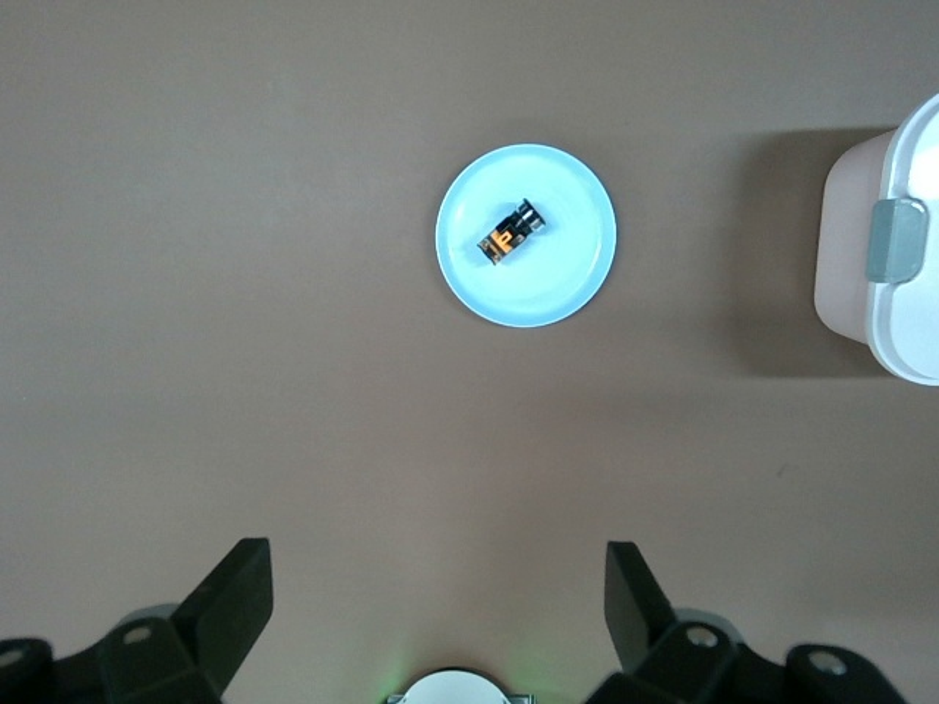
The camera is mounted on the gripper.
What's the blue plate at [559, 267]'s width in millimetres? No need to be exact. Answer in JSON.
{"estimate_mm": 184}
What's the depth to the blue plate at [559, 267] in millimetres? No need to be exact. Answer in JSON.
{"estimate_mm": 598}
